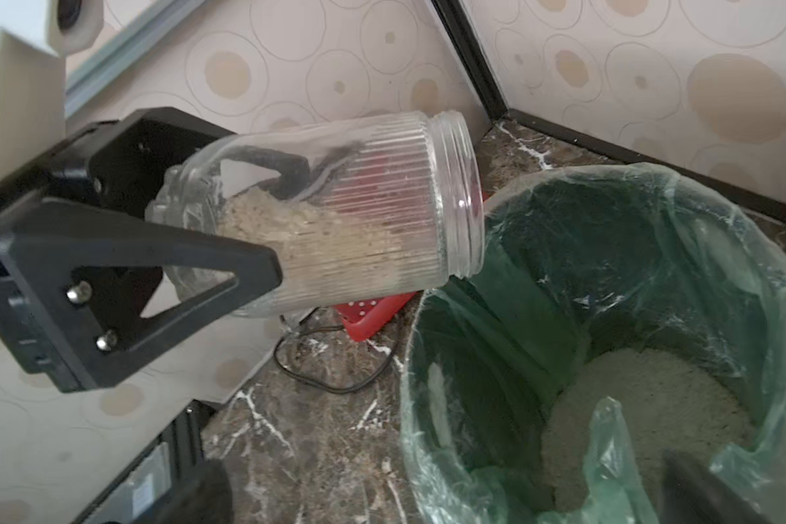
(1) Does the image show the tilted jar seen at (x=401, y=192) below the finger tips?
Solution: no
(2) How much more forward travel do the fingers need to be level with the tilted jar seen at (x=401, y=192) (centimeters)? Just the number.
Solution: 10.8
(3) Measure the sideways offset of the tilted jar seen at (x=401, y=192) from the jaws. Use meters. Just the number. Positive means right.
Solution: -0.019
